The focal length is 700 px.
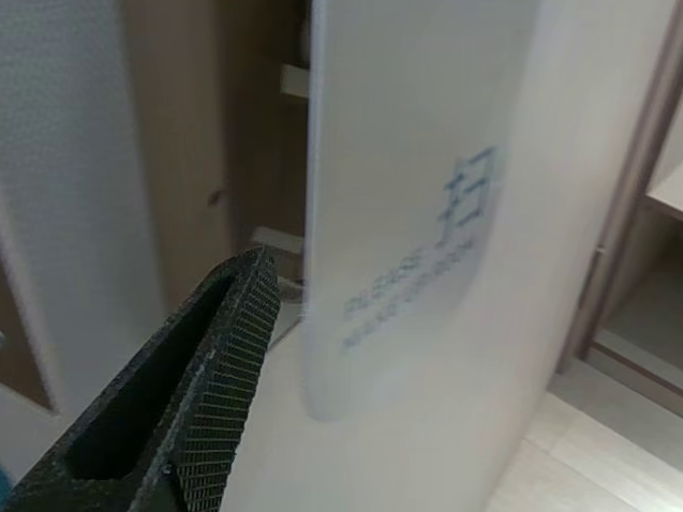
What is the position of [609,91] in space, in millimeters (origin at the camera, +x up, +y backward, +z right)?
(181, -730, 291)

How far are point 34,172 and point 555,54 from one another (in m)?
0.457

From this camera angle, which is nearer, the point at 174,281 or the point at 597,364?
the point at 174,281

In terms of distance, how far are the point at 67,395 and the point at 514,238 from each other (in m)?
0.513

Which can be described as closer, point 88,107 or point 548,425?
point 88,107

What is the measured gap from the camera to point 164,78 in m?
0.148

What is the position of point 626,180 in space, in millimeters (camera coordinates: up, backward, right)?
(119, -1021, 436)

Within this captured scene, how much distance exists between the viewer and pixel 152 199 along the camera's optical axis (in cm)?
16.8

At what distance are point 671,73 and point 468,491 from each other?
2.113ft

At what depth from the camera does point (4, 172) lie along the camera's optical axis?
139mm

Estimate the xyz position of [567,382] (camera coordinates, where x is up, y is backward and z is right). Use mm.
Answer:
(-239, -1258, 424)

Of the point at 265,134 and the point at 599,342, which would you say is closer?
the point at 265,134

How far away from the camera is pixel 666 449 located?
114.4 cm

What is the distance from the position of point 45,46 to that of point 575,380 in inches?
49.59

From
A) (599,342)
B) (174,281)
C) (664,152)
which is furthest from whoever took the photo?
(599,342)

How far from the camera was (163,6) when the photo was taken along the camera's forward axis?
140mm

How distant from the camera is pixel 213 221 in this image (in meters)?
0.165

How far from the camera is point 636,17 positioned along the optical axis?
701mm

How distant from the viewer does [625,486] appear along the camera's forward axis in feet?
3.580

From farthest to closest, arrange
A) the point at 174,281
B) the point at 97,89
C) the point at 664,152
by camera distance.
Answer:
the point at 664,152 > the point at 174,281 > the point at 97,89

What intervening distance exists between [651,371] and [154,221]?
123.6cm

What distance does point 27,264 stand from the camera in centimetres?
15.1

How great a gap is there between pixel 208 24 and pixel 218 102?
1.5cm
